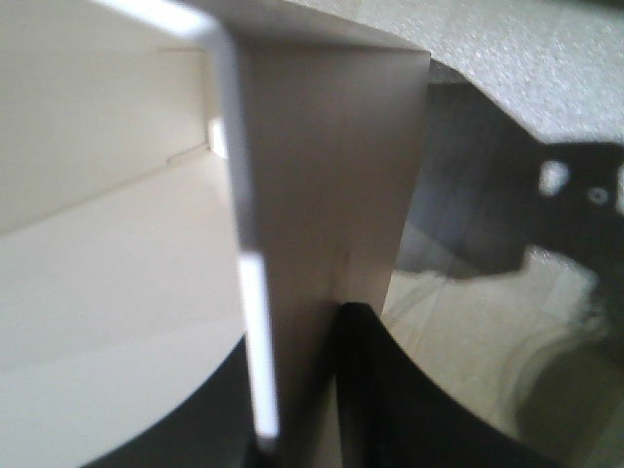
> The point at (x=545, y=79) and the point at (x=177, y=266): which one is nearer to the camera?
The point at (x=177, y=266).
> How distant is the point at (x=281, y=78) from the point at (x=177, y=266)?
12.3 in.
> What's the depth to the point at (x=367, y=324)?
4.2 in.
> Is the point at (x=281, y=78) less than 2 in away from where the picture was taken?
No.
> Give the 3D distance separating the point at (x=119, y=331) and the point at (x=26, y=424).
2.8 in.
